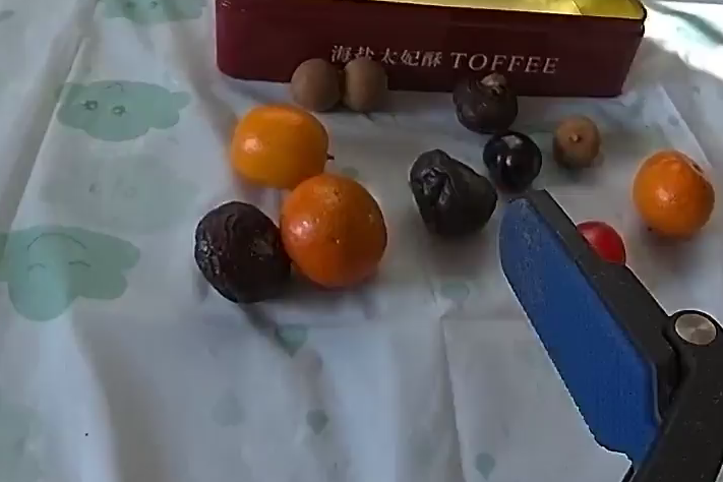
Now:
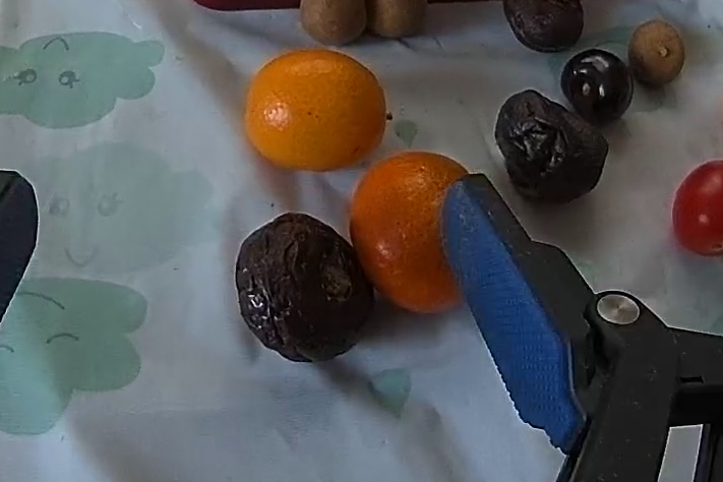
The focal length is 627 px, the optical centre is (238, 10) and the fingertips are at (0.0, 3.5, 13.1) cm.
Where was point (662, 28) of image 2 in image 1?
[580, 121]
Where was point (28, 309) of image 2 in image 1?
[60, 245]
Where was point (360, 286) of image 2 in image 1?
[280, 257]
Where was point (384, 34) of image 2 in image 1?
[352, 106]
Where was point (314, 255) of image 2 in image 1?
[248, 227]
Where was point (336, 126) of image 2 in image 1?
[287, 155]
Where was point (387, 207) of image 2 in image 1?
[299, 202]
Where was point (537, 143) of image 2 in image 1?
[430, 184]
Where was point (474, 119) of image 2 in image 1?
[405, 172]
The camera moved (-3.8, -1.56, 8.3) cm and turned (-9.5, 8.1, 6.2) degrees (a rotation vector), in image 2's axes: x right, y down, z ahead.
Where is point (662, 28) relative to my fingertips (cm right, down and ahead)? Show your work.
In image 1: (580, 121)
Lens distortion: too large to triangulate
Depth by eye: about 20.0 cm
Right of the camera: about 16.2 cm
Down from the camera: about 0.7 cm
From the fingertips = (right, down, depth) - fingertips = (16.2, 0.7, 20.0) - (0.0, 3.5, 13.1) = (16.2, -2.8, 6.9) cm
Between the fingers? no
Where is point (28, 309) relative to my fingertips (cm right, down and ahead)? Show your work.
In image 1: (60, 245)
Lens distortion: noticeable, but triangulation still works here
With the camera's turn undone = (60, 245) rotated by (9.5, -8.1, -6.2) degrees = (-7, 163)
Shift in y = 163 - 309 = -146 px
Pixels from centre = 163 - 10 = 153 px
Depth = (focal length * move down - pixels from centre * move ahead) / shift = (627 * (-1.56) - 153 * 8.3) / (-146) = (-978.12 - 1269.9) / (-146) = -2248.02 / (-146) = 15.4 cm
Right of the camera: about -5.9 cm
Down from the camera: about 8.4 cm
From the fingertips = (right, down, depth) - fingertips = (-5.9, 8.4, 15.4) - (0.0, 3.5, 13.1) = (-5.9, 4.9, 2.3) cm
Between the fingers? no
